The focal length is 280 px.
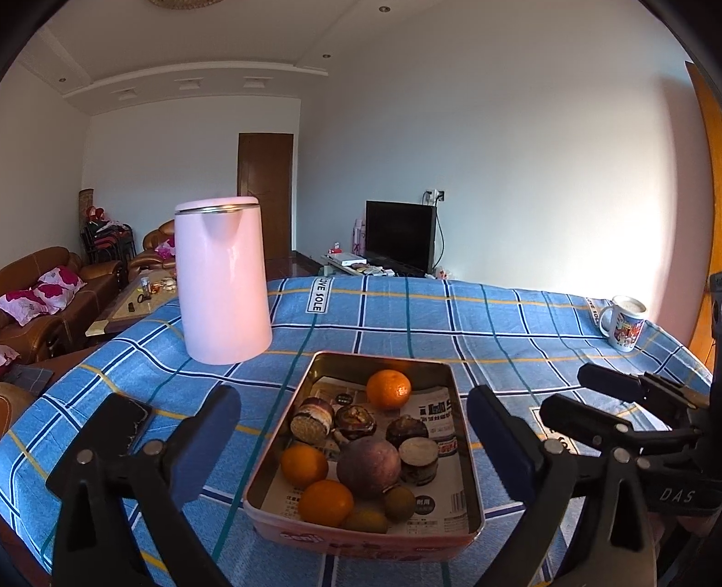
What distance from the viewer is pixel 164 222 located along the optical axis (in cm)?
320.6

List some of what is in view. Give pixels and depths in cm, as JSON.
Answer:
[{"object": "fruit", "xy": [368, 467], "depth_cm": 16.1}]

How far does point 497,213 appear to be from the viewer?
55.74 inches

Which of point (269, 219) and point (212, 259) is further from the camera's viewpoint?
point (269, 219)

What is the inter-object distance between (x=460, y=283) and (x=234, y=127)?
4.315 metres

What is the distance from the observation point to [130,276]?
2388 millimetres

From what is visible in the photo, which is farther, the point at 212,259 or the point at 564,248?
the point at 564,248

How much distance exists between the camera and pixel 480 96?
1.291 metres

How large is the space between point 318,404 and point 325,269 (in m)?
2.380

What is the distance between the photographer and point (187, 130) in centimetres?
297.9

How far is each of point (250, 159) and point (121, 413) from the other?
438.9 cm

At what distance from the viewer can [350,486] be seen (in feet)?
0.531

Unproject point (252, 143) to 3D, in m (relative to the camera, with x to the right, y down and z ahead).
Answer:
(-1.643, -2.331, 3.648)

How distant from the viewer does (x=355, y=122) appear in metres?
2.535

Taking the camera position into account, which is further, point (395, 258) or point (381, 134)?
point (381, 134)

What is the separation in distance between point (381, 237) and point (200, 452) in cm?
214.4

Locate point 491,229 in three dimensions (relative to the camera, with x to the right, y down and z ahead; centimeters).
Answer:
(75.6, -37.6, 147.2)

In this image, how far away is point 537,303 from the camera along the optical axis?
49.7cm
